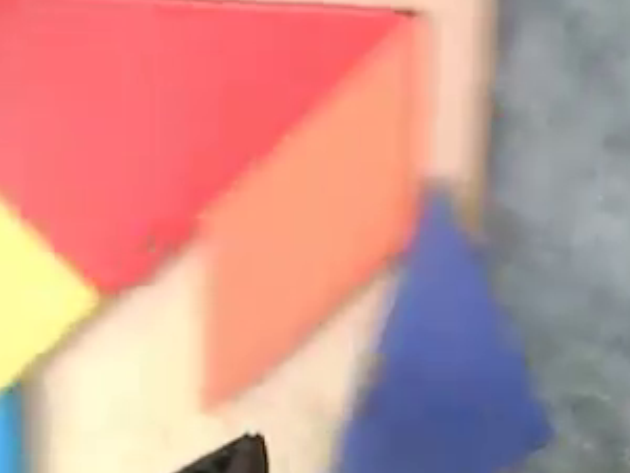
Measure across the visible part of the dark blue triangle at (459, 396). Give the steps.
True size ≈ 3.5 cm
Endpoints: (374, 367), (551, 428)
Size in pixels = sqrt((551 - 374)^2 + (428 - 367)^2) = 187 px
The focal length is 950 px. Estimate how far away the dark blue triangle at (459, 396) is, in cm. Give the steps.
Distance = focal length * true size / size in pixels = 950 * 3.5 / 187 = 17.8 cm
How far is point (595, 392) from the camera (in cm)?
18.1
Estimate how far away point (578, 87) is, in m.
0.17
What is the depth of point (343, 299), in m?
0.17
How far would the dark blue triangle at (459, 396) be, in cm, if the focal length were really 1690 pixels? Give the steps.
Distance = focal length * true size / size in pixels = 1690 * 3.5 / 187 = 31.6 cm
